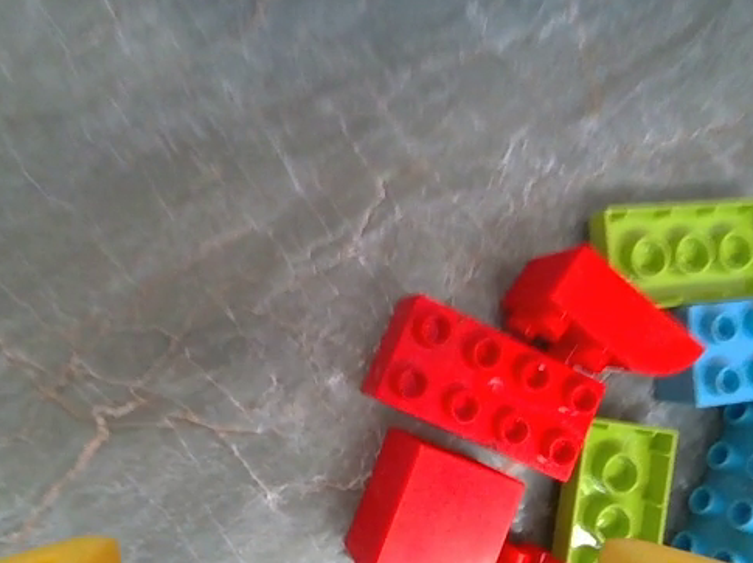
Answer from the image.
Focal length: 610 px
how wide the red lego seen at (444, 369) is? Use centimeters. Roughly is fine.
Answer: 3cm
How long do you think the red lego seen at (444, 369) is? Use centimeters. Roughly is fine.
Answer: 7cm
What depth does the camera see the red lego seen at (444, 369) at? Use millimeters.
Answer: 169mm
